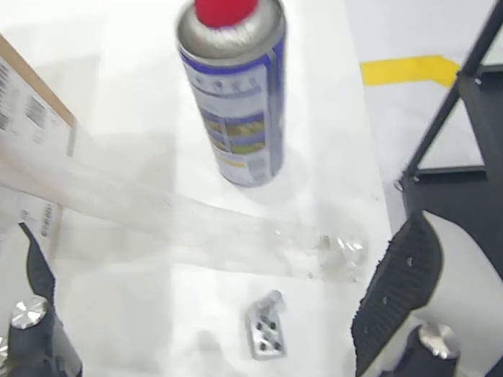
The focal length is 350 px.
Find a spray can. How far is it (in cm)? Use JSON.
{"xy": [233, 29], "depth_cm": 17.3}
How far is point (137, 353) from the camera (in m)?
0.291
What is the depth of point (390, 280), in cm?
9.1
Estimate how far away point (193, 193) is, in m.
0.332
